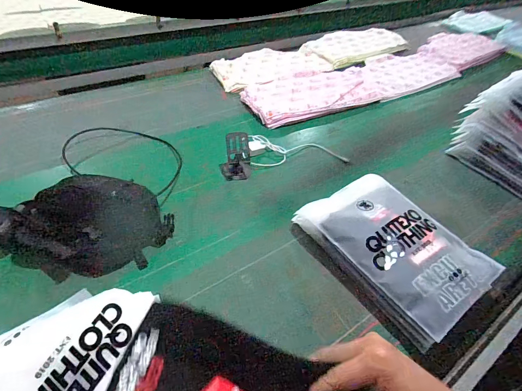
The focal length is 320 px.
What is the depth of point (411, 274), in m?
0.632
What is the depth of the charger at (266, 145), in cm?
94.1
